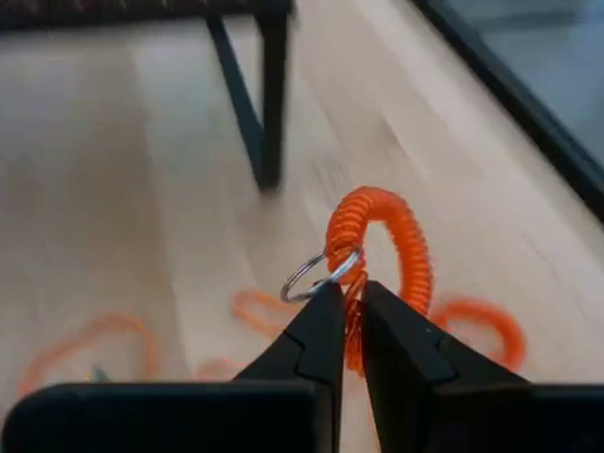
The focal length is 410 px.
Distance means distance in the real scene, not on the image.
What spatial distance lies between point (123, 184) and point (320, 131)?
5.96 inches

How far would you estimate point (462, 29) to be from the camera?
16.05 inches

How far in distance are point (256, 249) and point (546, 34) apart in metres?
2.449

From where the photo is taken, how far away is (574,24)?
215.4 cm

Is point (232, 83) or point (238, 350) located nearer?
point (238, 350)

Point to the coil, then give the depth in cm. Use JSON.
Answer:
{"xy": [345, 279], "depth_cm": 10.7}

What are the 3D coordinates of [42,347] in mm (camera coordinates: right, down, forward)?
(-137, 64, 213)

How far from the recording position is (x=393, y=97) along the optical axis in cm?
35.9

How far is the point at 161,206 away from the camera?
26.9 cm

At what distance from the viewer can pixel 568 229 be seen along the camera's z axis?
0.958ft

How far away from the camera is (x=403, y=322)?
0.255 ft

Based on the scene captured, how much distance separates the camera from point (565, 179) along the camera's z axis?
31.8cm

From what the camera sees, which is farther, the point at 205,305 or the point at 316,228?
the point at 316,228

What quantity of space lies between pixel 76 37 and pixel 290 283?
6.24 inches

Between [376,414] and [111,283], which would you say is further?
[111,283]

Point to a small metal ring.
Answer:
(310,277)

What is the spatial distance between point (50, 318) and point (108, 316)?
3.0 centimetres

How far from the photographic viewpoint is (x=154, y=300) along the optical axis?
23.3cm

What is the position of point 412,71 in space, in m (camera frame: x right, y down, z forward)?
(0.105, -0.148, 0.383)
